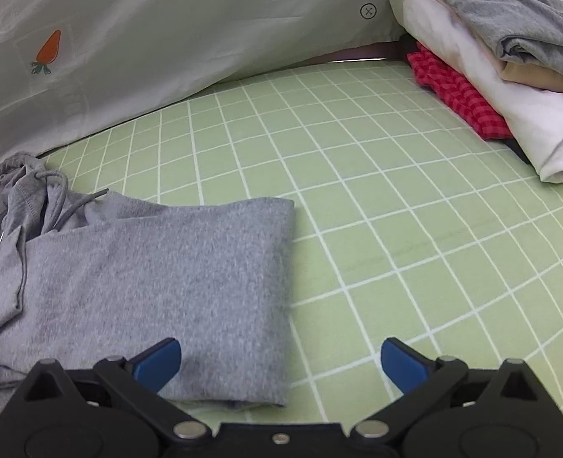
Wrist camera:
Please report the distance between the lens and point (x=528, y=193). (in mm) It's 232 mm away.
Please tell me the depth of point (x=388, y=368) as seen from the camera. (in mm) 112 mm from the camera.
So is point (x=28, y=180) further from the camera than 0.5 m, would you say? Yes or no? no
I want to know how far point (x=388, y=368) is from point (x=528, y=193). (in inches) I'd say 9.9 in.
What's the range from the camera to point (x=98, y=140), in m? 0.359 m.
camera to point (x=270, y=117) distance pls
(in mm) I'd say 331 mm.
